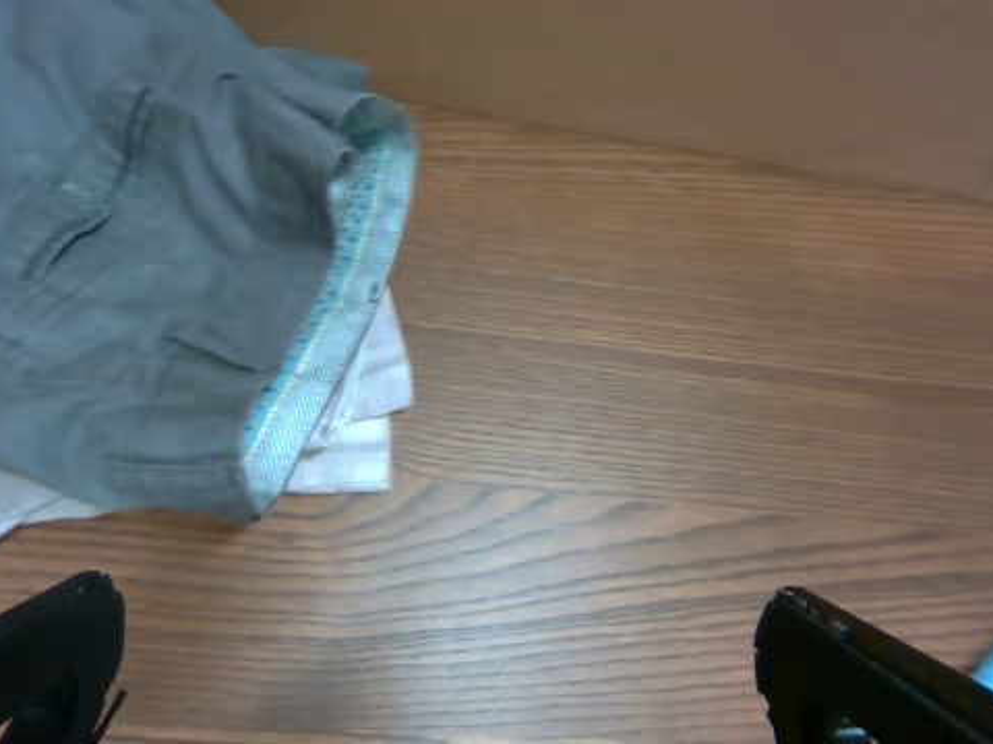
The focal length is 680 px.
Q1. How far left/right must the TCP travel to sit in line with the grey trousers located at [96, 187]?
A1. Best guess: 0.163 m to the left.

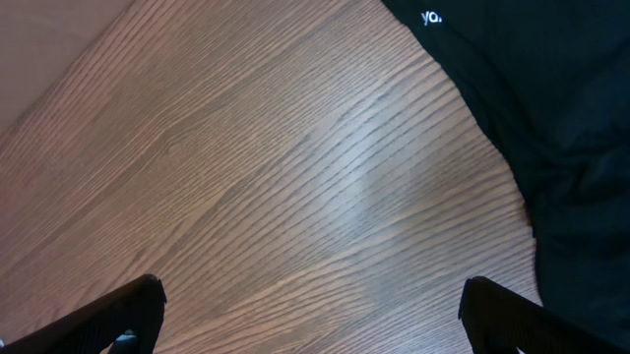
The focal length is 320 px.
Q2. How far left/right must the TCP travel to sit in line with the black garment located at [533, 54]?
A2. Best guess: 0.178 m to the right.

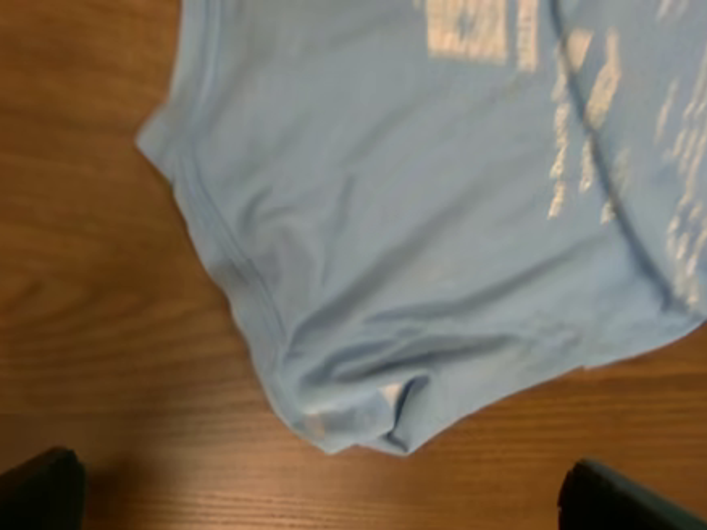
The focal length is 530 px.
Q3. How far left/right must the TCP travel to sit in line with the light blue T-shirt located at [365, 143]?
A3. Best guess: 0.023 m to the right.

